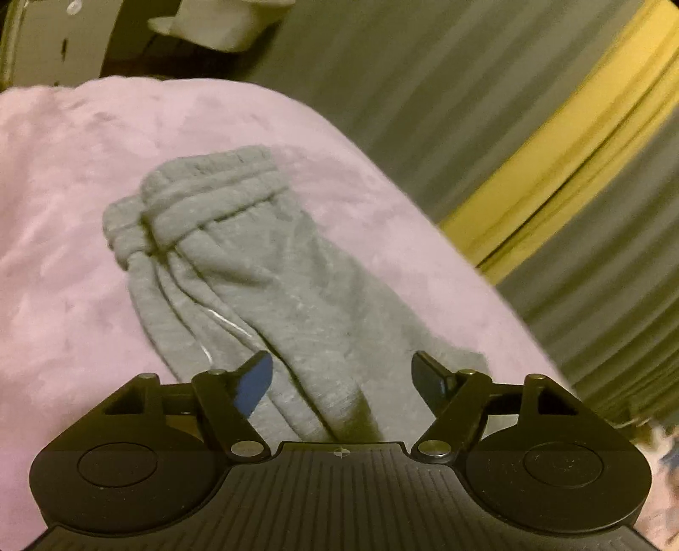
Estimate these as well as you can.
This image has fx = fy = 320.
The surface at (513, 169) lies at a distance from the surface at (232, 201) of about 115 cm.
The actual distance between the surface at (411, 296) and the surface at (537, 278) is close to 104 cm.
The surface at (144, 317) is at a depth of 17 cm.
